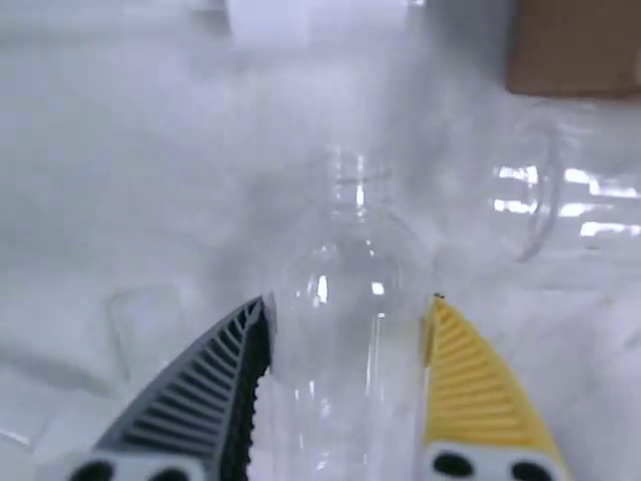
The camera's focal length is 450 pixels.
In this image, the depth of point x=414, y=52 is roughly 11.7 centimetres.
From where the picture was taken, point x=340, y=189 is about 12.7 centimetres away.
Of point x=56, y=393 and point x=311, y=118, the one sitting further away is point x=56, y=393.
Relative to the camera, point x=333, y=296 sits at a depth of 12.9 centimetres.
The actual distance between point x=333, y=296 and point x=414, y=52 is close to 6.8 centimetres.
Point x=39, y=108 has a depth from the camera of 12.0 centimetres.
Point x=56, y=393 and point x=311, y=118 are 11.7 centimetres apart.
